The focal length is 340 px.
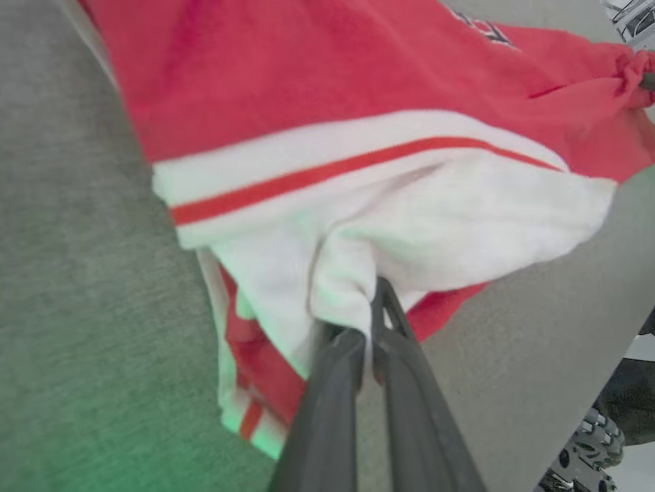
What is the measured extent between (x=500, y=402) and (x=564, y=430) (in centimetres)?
5.7

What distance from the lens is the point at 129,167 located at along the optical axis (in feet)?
0.351

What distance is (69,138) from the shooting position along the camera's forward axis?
0.103m

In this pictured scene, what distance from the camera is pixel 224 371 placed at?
0.102 metres

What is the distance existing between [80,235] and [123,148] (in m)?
0.029

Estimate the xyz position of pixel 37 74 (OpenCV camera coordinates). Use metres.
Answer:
(-0.086, -0.051, 0.105)

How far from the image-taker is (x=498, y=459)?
14.4 centimetres

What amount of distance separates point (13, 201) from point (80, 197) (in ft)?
0.048

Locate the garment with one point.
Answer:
(357, 206)

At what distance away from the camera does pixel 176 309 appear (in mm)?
102

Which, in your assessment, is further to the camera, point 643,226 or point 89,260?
point 643,226

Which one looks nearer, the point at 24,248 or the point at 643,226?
the point at 24,248

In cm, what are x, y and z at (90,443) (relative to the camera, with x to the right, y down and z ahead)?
(-5.8, 4.8, 8.9)

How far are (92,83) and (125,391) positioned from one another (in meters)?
0.092

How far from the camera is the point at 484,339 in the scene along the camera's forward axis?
150mm

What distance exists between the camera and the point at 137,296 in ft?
0.326

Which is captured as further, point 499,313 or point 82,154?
point 499,313

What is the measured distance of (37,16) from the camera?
0.110 meters
